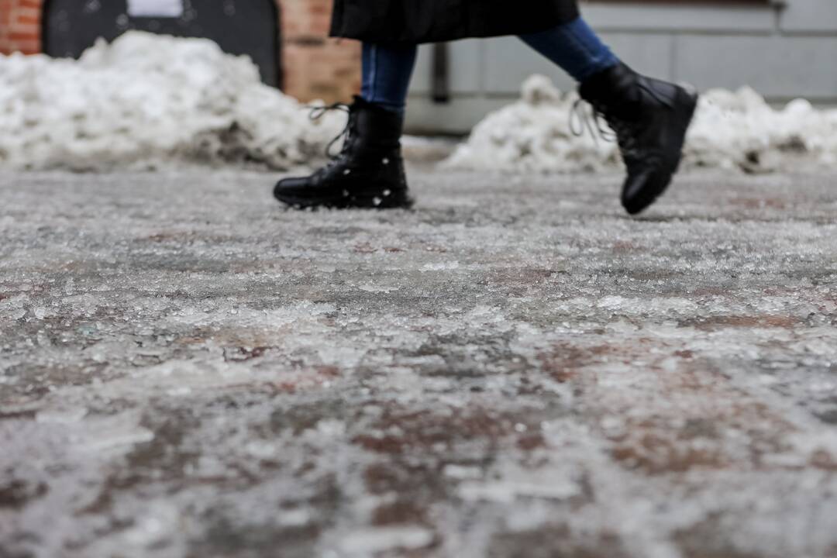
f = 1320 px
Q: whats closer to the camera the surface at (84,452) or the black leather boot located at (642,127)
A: The surface at (84,452)
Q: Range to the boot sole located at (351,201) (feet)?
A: ~9.2 ft
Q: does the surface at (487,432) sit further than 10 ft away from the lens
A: No
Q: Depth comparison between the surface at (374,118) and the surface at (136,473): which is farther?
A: The surface at (374,118)
